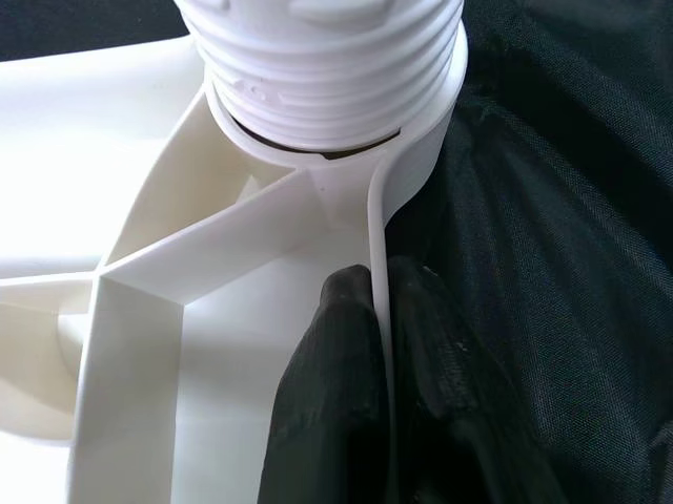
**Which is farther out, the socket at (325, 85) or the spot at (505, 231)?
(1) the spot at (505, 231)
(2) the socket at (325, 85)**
1

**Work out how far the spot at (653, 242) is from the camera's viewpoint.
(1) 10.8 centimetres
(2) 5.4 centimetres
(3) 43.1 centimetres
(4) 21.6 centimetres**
1

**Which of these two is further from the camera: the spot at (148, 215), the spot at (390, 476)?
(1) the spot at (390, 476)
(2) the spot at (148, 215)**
2

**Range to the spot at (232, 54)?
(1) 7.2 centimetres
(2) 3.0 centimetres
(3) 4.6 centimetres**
1

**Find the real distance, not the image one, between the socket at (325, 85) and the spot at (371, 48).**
1.2 centimetres.

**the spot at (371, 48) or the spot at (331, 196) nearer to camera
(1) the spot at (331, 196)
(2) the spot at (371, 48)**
2

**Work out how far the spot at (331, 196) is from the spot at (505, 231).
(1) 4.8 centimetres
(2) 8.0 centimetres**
1

